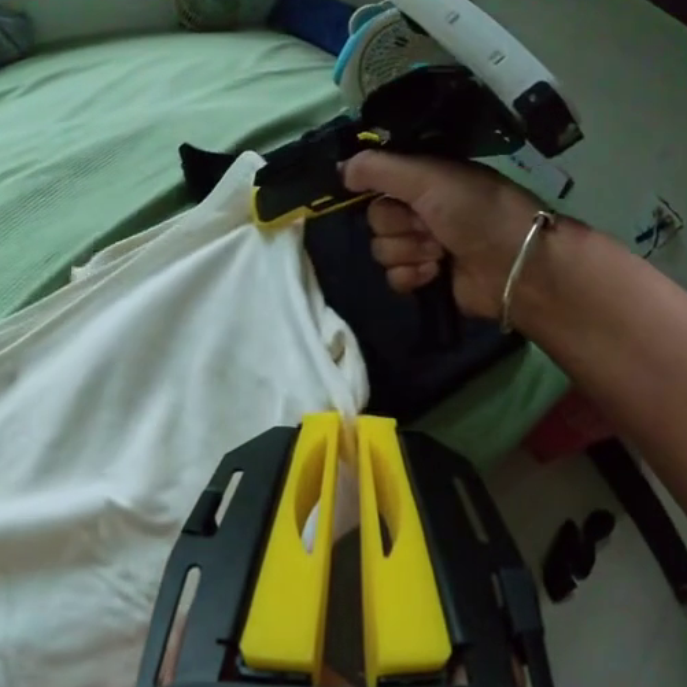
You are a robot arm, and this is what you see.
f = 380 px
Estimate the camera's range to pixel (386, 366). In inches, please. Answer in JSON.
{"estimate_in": 13.0}

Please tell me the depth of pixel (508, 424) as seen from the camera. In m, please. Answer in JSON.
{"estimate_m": 0.437}

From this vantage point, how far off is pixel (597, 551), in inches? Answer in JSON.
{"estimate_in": 35.7}

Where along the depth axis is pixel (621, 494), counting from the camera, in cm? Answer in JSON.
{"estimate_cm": 106.0}

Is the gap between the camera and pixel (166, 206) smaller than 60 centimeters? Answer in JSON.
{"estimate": true}

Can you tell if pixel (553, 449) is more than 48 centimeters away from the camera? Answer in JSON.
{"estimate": true}

